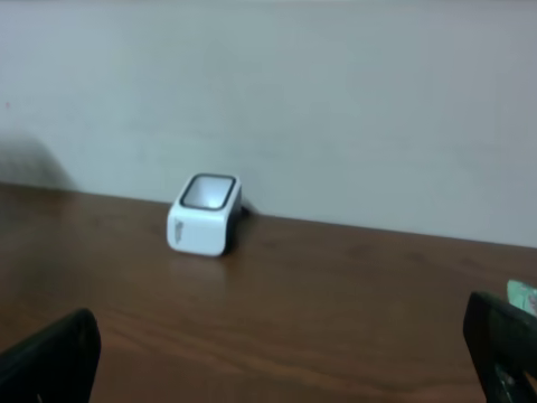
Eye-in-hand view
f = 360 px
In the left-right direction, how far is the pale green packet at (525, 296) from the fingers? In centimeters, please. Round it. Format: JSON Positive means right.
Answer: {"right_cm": 28}
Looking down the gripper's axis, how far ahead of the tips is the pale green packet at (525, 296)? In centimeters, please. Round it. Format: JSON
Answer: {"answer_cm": 25}
